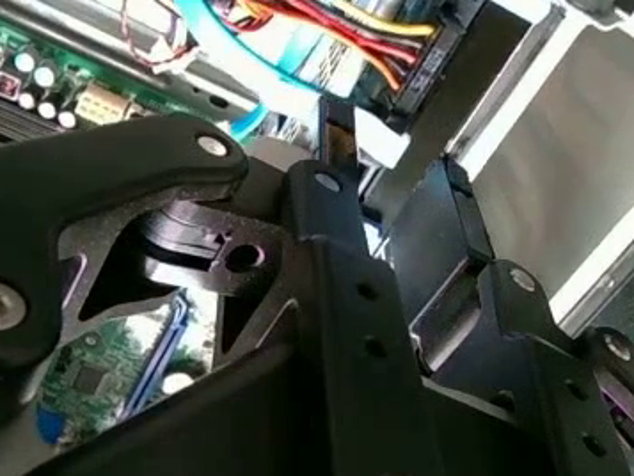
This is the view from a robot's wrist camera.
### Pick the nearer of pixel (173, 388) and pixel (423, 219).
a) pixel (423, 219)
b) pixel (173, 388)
a

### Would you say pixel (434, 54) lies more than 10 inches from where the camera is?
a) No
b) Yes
a

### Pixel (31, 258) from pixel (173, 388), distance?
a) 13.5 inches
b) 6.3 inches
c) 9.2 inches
a

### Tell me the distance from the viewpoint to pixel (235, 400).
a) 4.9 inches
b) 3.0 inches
b

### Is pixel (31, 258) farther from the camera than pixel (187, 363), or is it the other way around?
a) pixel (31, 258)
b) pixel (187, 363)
b

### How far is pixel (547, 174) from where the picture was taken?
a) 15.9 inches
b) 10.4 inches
b

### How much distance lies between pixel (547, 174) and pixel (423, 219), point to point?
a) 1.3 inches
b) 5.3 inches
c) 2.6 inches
b

